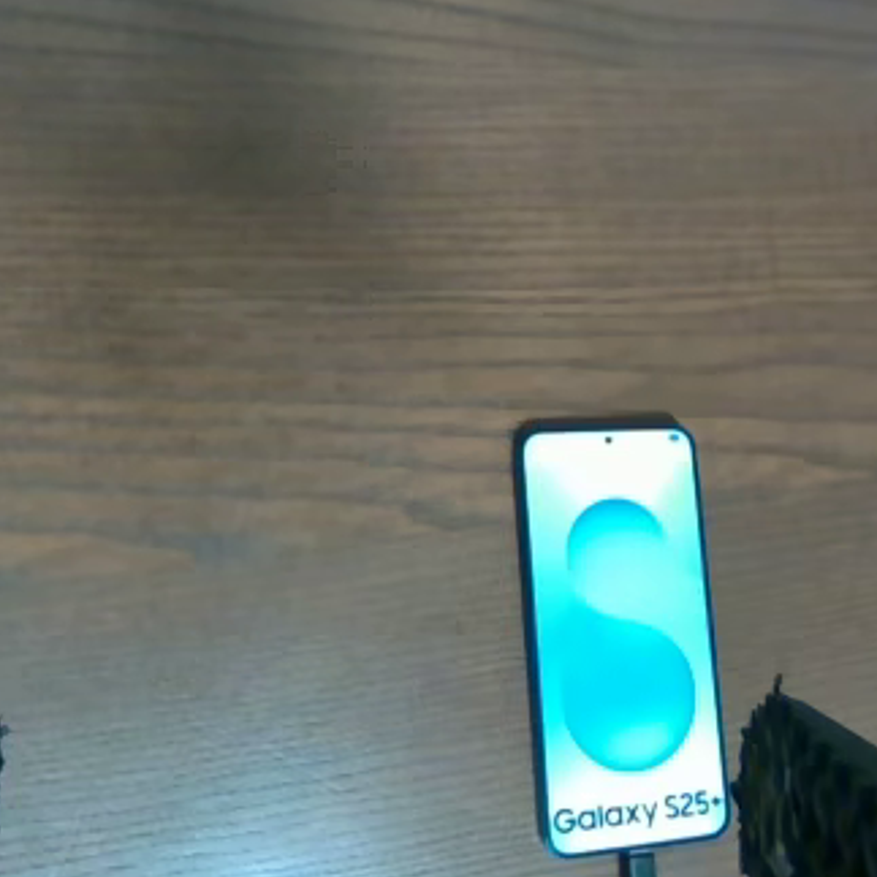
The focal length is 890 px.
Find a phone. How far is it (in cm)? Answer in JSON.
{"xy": [606, 481], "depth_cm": 34.0}
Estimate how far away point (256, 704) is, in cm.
30.7
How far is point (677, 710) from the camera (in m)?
0.332
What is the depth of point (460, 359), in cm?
34.3
